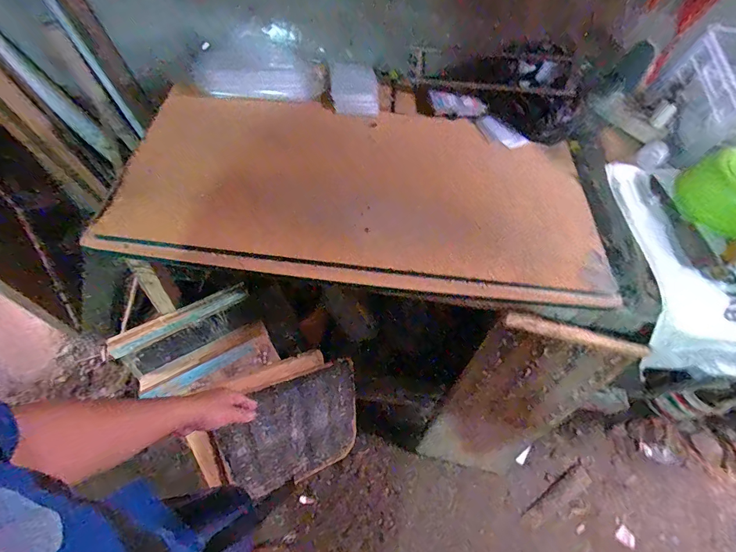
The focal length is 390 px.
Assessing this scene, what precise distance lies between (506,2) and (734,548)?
182.9 centimetres

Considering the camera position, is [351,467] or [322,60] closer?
[322,60]

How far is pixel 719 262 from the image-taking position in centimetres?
81.8

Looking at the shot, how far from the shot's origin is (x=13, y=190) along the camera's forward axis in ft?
3.574

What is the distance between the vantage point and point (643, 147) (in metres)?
0.947

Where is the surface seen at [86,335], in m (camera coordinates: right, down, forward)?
(-1.084, 0.229, 1.505)

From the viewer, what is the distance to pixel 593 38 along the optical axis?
0.974m

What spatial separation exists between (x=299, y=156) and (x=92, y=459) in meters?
0.808

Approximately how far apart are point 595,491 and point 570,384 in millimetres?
674

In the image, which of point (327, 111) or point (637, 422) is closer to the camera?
point (327, 111)

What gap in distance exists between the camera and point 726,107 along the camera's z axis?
85.4 cm

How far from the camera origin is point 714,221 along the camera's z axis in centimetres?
84.2

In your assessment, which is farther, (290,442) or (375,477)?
(375,477)

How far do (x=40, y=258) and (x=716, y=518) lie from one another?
2.413 m

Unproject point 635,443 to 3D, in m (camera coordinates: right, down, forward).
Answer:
(0.971, 0.607, 1.422)

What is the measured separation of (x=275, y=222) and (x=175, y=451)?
2.047ft

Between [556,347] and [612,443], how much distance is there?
832 mm

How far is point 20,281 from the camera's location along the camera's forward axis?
1.288 m

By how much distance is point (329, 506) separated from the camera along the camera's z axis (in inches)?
48.56

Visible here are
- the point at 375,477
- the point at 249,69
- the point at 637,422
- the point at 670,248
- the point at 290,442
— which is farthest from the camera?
the point at 637,422

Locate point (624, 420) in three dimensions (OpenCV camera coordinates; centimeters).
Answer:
(92.8, 52.2, 141.4)

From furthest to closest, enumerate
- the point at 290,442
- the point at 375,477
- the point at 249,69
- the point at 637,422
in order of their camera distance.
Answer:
the point at 637,422, the point at 375,477, the point at 290,442, the point at 249,69

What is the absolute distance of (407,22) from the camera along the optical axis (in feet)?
3.304
